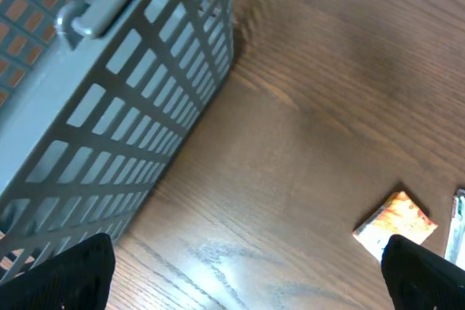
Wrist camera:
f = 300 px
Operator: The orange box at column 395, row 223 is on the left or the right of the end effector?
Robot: right
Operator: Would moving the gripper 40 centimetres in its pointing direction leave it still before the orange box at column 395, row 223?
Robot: no
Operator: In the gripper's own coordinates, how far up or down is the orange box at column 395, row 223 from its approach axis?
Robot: down by 14.7 centimetres
